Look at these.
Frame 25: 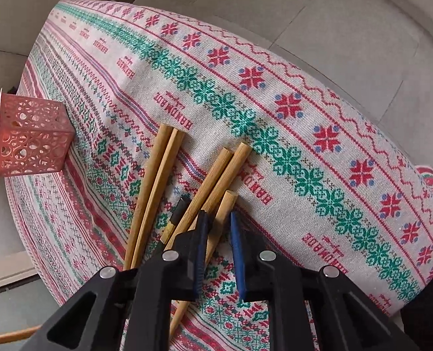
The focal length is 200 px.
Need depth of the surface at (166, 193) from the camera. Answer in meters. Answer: approx. 0.142 meters
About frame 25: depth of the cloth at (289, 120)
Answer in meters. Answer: approx. 0.106 meters
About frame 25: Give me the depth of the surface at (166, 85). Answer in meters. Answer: approx. 0.133 meters
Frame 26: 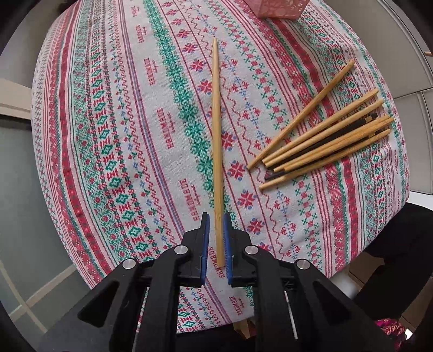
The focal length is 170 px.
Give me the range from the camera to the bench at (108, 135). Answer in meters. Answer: approx. 0.151 meters
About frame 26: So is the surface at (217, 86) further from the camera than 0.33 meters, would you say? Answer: no
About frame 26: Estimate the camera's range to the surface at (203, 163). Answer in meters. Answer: approx. 0.157 meters
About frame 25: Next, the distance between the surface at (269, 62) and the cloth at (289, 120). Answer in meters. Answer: approx. 0.038 meters
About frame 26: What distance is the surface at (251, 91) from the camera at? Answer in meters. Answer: approx. 0.153 meters
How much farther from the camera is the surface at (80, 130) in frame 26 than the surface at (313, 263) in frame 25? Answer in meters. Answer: 0.043 meters
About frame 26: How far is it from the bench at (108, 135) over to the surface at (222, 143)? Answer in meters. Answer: approx. 0.124 meters
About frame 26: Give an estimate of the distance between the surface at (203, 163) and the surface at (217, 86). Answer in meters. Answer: approx. 0.080 meters
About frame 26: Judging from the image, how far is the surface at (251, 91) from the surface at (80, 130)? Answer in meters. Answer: approx. 0.206 meters
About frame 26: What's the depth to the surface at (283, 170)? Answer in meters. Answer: approx. 0.158 meters
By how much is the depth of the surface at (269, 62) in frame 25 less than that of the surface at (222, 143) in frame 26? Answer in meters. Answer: 0.049 meters
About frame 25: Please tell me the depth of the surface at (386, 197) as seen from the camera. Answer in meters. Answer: approx. 0.086 meters
